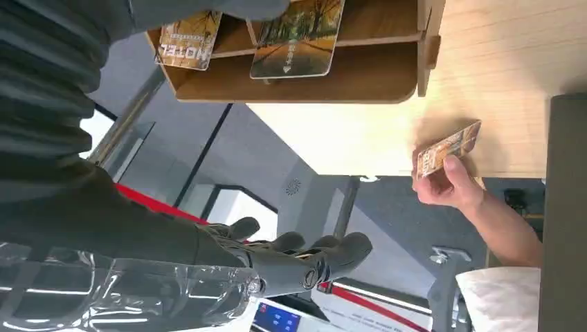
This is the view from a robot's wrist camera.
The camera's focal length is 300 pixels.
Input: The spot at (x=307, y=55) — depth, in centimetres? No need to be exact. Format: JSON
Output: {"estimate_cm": 17}
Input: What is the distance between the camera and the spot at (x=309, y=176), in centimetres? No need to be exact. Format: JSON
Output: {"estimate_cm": 151}
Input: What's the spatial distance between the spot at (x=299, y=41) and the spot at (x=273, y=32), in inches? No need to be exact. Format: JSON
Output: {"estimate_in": 1}
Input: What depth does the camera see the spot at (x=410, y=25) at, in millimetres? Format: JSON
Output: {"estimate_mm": 152}
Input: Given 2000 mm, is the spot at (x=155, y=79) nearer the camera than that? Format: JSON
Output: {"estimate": true}
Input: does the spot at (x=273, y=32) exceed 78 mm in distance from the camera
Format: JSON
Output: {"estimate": true}
